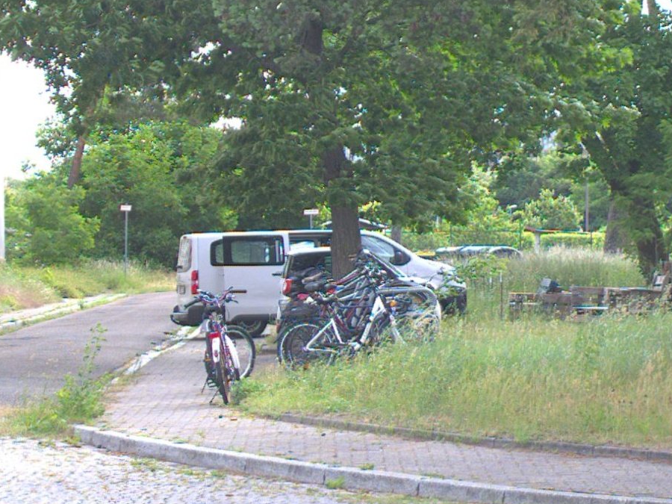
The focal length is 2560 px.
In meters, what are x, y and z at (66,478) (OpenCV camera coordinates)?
(-1.82, 1.52, 17.27)

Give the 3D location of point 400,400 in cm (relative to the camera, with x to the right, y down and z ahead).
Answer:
(53, 121, 2093)

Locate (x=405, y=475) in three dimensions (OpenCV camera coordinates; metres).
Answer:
(0.46, 1.45, 16.73)

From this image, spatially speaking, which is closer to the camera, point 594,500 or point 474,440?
point 594,500

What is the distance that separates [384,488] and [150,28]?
1887cm

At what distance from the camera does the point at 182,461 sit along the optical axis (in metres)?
19.0

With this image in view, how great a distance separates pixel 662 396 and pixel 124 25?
15.8 m

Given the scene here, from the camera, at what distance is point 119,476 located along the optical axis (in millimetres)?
17401

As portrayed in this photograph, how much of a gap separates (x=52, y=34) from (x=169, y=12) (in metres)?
1.68

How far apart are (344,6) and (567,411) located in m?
3.43

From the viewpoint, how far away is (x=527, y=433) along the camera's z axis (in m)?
18.5

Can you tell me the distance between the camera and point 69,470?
59.0 ft

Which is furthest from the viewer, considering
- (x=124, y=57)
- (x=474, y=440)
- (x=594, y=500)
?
(x=124, y=57)

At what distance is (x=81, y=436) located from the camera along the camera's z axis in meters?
21.2

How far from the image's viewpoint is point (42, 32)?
113 ft

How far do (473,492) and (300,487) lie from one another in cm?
123

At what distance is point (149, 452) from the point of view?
19.7 m

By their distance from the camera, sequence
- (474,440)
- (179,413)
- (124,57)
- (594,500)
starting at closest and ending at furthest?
(594,500), (474,440), (179,413), (124,57)

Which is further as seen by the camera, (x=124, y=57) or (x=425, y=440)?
(x=124, y=57)

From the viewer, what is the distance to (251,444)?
19213mm

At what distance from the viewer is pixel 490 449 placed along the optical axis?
1840 centimetres

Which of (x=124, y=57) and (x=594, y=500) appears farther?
(x=124, y=57)

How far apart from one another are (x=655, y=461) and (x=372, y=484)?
6.42 feet
